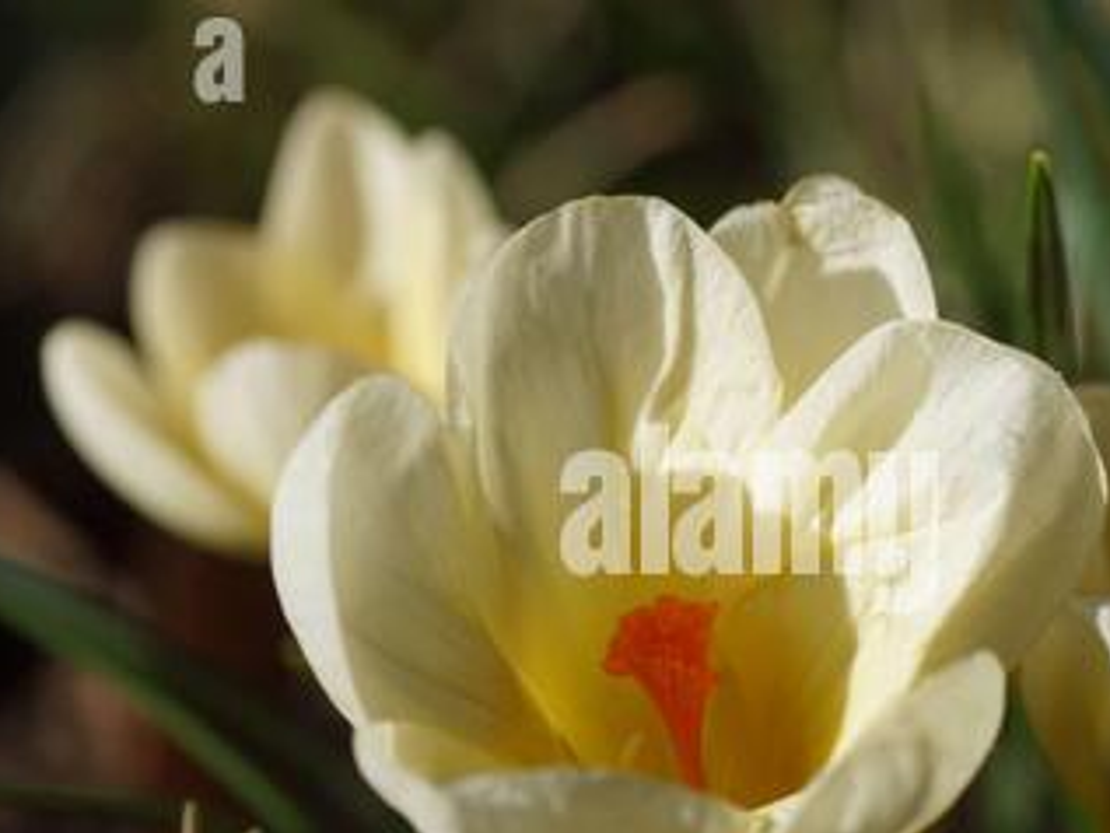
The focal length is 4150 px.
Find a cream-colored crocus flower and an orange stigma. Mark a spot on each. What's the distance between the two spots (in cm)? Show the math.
Cream-colored crocus flower: pixel (674, 656), depth ≈ 25.4 cm
Orange stigma: pixel (670, 670), depth ≈ 25.4 cm
Difference in the image plane ≈ 0.1 cm
Depth difference = 25.4 - 25.4 = 0.0 cm
Total distance = sqrt(difference in the image plane^2 + depth difference^2) = sqrt(0.1^2 + 0.0^2) = 0.1 cm
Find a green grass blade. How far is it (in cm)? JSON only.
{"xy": [1045, 274], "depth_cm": 26.8}
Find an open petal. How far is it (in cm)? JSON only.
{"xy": [947, 491], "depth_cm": 24.2}
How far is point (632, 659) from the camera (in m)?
0.255
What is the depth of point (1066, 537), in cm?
24.0
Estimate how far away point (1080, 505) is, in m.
0.240
